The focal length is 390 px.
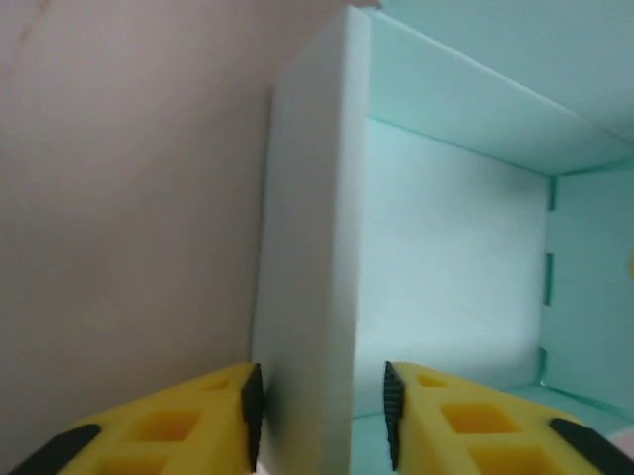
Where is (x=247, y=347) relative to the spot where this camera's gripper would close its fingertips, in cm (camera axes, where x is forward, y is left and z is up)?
(1.2, 2.1, 0.5)

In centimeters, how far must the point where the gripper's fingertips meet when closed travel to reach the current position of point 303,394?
2.1

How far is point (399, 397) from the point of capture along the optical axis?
79 mm

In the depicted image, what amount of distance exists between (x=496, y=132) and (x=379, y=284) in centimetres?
6.4

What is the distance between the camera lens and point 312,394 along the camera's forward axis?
0.231 ft

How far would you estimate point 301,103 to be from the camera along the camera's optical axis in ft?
0.29

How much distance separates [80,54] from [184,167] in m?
0.03

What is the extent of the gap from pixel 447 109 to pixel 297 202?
0.06 m

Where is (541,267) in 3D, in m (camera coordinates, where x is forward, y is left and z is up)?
(0.178, -0.103, -0.014)

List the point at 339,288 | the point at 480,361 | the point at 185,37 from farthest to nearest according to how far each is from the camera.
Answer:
the point at 480,361
the point at 185,37
the point at 339,288

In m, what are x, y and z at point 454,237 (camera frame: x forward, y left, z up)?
(0.147, -0.051, 0.000)

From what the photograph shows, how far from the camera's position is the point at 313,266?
7.5 centimetres

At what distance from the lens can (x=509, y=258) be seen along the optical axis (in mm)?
166

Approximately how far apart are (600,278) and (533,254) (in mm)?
27

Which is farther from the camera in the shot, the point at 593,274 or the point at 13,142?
the point at 593,274

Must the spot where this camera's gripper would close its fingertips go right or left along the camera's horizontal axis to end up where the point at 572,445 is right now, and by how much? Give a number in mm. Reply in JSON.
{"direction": "right", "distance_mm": 36}

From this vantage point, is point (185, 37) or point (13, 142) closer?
point (13, 142)

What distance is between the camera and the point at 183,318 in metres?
0.10

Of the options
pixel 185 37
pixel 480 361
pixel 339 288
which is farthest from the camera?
pixel 480 361

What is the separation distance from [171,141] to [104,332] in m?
0.05

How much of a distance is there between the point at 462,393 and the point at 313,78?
0.229 ft

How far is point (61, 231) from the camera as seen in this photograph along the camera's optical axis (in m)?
0.08

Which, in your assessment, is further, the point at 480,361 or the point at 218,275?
the point at 480,361

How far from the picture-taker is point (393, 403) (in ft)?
0.28

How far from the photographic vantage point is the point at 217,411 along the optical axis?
0.07m

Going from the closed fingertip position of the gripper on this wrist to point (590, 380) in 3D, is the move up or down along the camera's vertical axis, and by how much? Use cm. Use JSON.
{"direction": "down", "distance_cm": 2.6}

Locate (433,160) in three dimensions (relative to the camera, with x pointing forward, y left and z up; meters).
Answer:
(0.138, -0.041, 0.027)
